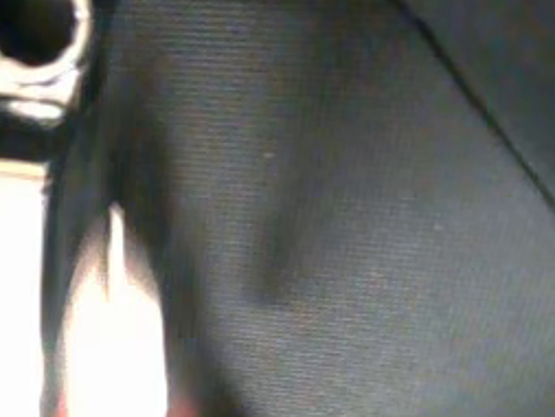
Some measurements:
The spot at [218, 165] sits 10.8 cm from the camera.
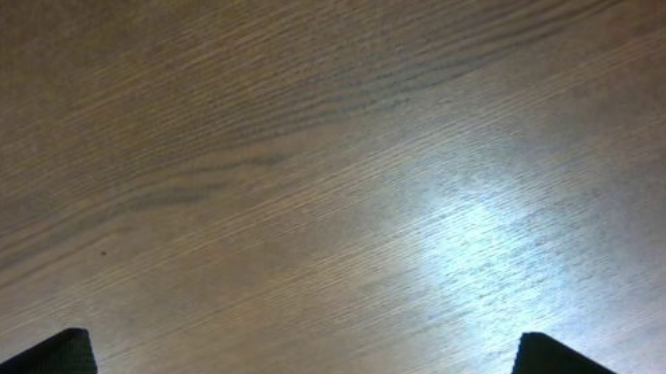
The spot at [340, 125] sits 24.2 cm from the camera.
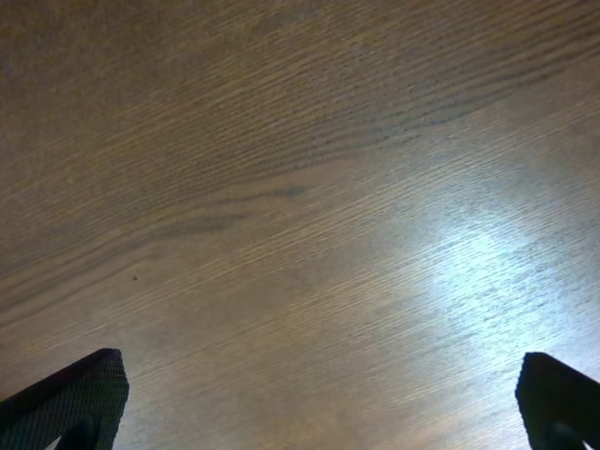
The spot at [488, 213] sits 25.5 cm from the camera.
